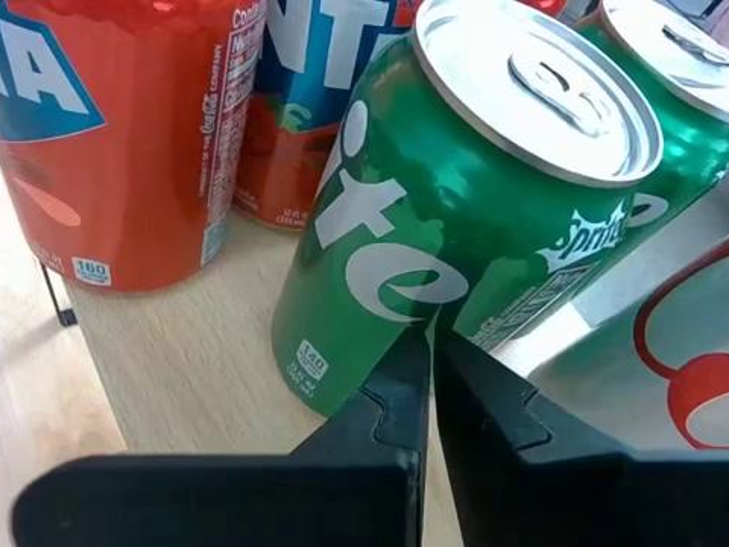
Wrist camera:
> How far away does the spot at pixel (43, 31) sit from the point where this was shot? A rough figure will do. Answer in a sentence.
Its depth is about 9 cm.
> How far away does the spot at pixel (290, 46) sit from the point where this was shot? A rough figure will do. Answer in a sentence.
Its depth is about 14 cm.
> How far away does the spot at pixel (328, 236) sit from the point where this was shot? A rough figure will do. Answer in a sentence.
Its depth is about 11 cm.
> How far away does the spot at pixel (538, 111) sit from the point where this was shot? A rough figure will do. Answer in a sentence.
Its depth is about 9 cm.
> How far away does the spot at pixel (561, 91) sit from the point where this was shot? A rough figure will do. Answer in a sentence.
Its depth is about 9 cm.
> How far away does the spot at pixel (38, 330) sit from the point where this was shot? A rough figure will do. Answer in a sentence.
Its depth is about 30 cm.
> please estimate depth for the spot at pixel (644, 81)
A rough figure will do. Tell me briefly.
Depth: 12 cm.
